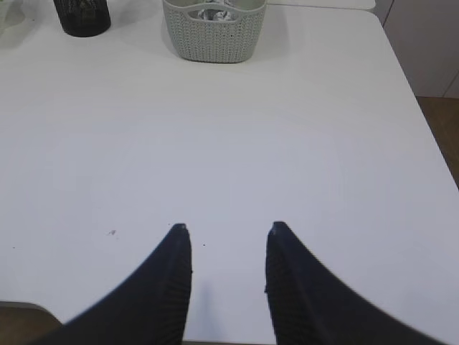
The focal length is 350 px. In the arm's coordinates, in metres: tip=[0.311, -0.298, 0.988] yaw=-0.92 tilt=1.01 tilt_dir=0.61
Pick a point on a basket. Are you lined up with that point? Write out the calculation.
Basket: at (206, 41)
Spot straight below the gripper: (210, 329)
Gap right in the image ≈ -0.009 m
Gap up in the image ≈ 0.379 m
Image right, in the arm's axes = (cos(yaw), sin(yaw)) = (cos(-0.92), sin(-0.92)) = (0.606, -0.796)
Image up, in the arm's axes = (-sin(yaw), cos(yaw)) = (0.796, 0.606)
Move = gap right × image right + gap up × image up = -0.009 × (0.606, -0.796) + 0.379 × (0.796, 0.606) = (0.296, 0.237) m
New position = tip + move = (0.311, -0.298) + (0.296, 0.237) = (0.607, -0.061) m
Length of the move = √(0.296² + 0.237²) = 0.379 m
Lined up (within 0.02 m)? 0.379 ≥ 0.02, so no
